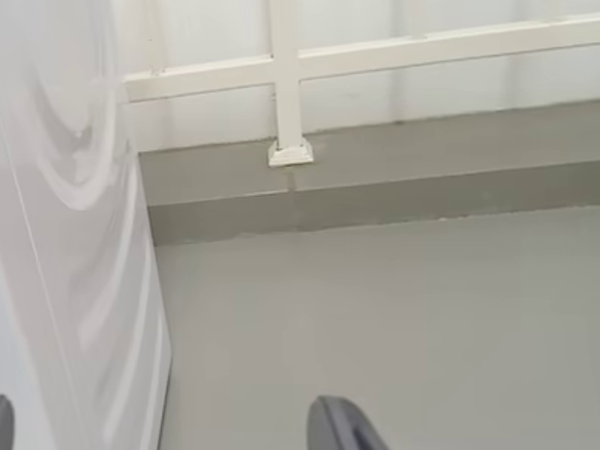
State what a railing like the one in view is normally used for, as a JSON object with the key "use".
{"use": "keeping people from falling over an edge"}

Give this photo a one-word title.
Railing

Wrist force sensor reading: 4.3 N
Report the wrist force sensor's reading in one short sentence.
The wrist force sensor reads 4.3 N.

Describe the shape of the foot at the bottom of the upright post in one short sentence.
It is a roughly square base that flares out wider than the post.

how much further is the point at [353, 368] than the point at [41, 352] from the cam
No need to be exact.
0.5 m.

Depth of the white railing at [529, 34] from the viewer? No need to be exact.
1.3 m.

